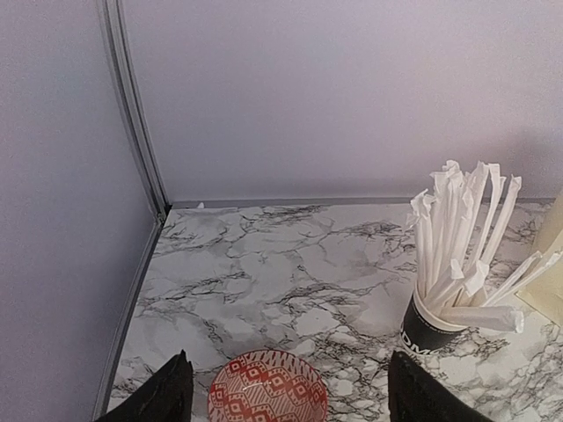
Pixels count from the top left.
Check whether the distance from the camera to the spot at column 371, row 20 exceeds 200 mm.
yes
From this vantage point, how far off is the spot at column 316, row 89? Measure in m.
~0.459 m
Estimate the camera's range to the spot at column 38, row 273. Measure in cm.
~25.0 cm
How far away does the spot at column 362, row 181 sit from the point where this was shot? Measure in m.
~0.576 m
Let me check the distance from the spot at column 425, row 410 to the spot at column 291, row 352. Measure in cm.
~30.9 cm
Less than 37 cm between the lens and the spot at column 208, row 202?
no
